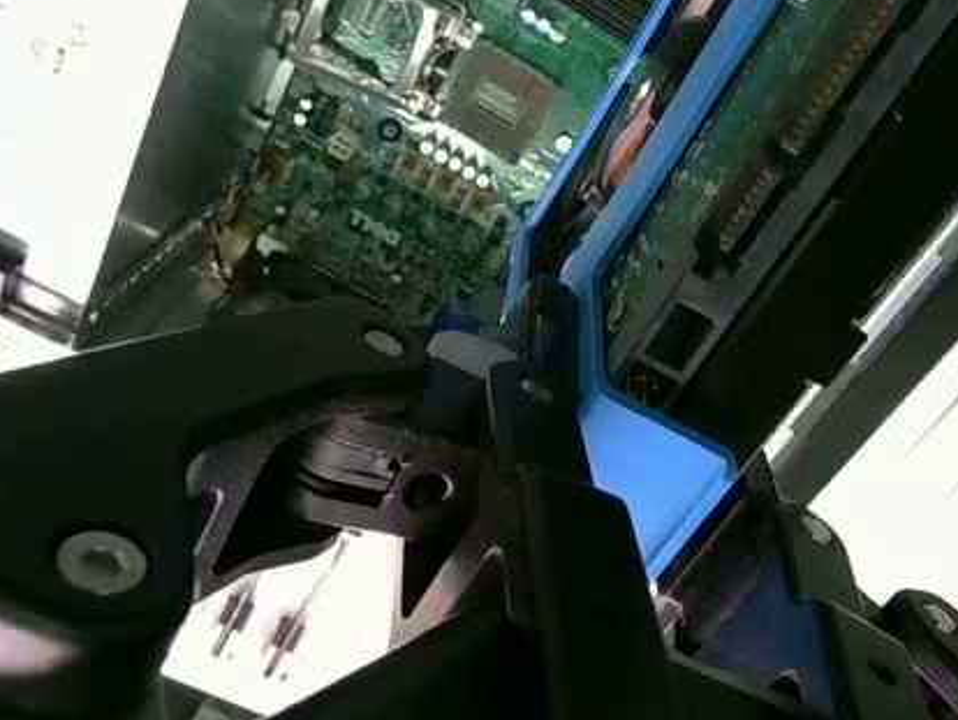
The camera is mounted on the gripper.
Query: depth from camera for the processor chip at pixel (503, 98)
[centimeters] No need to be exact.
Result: Close to 41 centimeters.
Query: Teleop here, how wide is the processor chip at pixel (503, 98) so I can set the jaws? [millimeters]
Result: Just about 42 millimeters.
